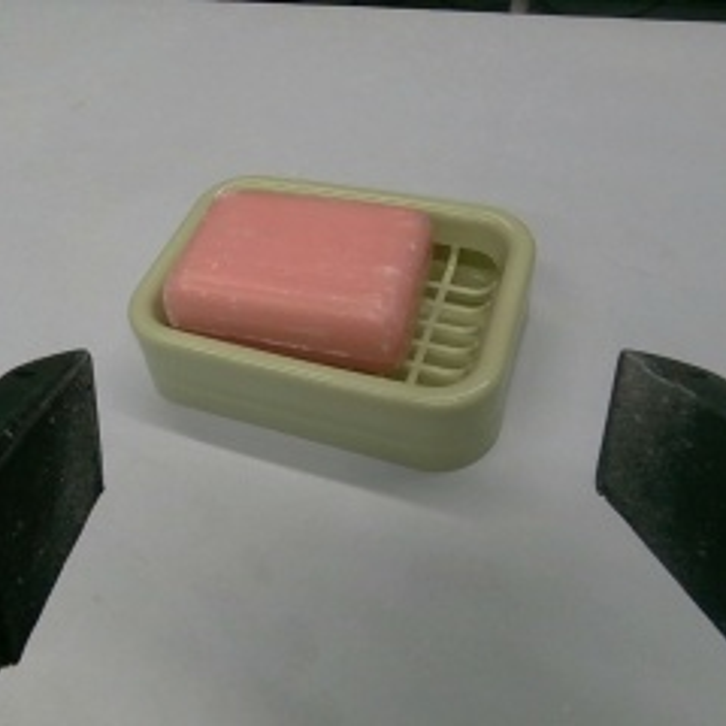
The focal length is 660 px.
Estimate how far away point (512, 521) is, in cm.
18.7
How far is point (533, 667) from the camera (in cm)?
16.4
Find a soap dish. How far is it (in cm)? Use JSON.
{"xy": [415, 415], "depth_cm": 18.2}
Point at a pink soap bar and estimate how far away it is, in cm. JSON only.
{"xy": [297, 273], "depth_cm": 19.5}
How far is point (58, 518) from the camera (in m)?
0.086
